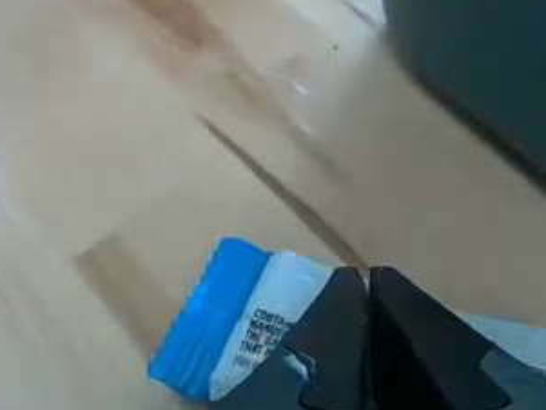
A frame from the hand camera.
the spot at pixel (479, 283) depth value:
0.123 m
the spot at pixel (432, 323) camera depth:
0.080 m
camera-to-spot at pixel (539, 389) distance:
0.062 m
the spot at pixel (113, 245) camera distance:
0.133 m
